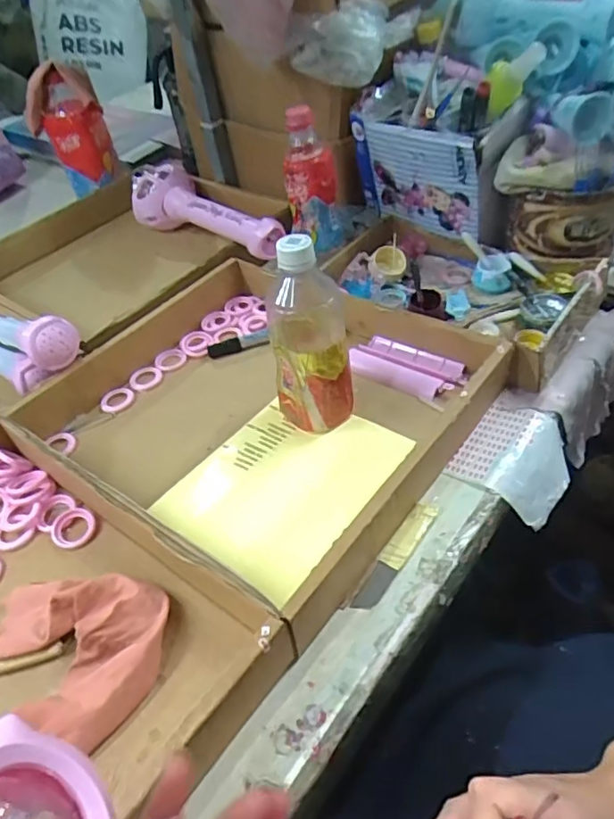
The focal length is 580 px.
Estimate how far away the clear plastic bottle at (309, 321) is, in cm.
52.7
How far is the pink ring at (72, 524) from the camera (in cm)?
51.0
